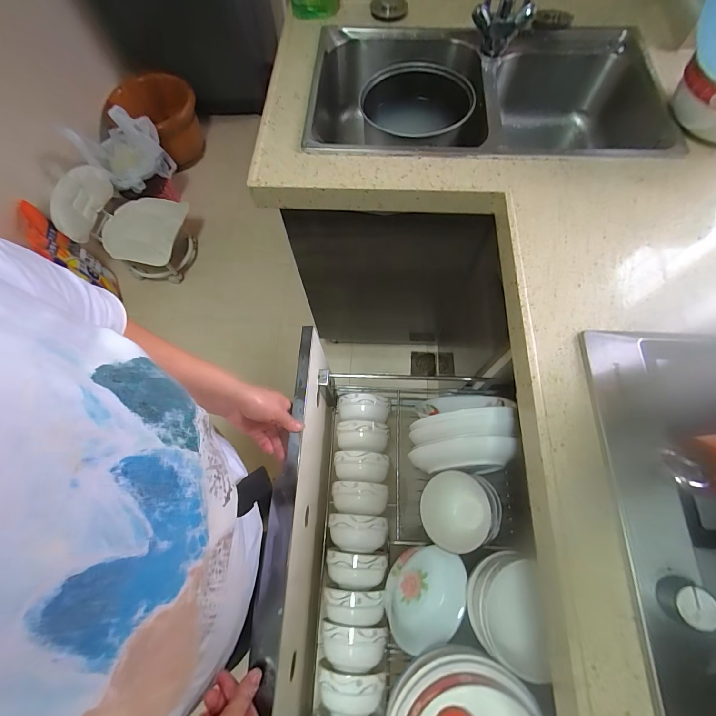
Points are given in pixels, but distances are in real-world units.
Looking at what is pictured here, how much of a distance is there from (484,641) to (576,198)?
0.735m

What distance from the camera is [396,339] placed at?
1.311 m

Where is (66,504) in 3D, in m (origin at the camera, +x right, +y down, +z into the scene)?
(-0.142, 0.072, 0.163)

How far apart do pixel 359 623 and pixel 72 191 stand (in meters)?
1.673

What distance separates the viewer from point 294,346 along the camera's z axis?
1360 mm

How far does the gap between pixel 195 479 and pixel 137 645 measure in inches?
3.52

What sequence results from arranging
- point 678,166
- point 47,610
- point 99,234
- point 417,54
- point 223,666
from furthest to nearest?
point 99,234 > point 417,54 > point 678,166 > point 223,666 > point 47,610

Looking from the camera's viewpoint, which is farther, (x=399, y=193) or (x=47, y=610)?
(x=399, y=193)

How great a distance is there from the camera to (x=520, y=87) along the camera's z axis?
80.4 cm

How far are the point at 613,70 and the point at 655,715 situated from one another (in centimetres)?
112.7

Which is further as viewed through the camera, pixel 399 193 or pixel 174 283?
pixel 174 283

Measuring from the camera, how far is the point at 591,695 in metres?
0.332

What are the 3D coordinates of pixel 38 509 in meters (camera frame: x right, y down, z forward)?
(-0.145, 0.069, 0.152)

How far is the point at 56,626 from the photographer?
0.148 metres

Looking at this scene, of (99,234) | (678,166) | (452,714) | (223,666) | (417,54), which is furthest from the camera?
(99,234)

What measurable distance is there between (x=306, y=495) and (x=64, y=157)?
1745mm

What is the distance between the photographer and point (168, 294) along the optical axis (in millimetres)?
1473

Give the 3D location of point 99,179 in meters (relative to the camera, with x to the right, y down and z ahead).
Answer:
(-1.060, -0.732, 1.367)

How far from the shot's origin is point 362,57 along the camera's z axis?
777 mm

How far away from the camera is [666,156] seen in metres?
0.605

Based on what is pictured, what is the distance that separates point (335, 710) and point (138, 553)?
524 millimetres

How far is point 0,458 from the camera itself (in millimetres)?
146

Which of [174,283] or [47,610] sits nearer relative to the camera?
[47,610]
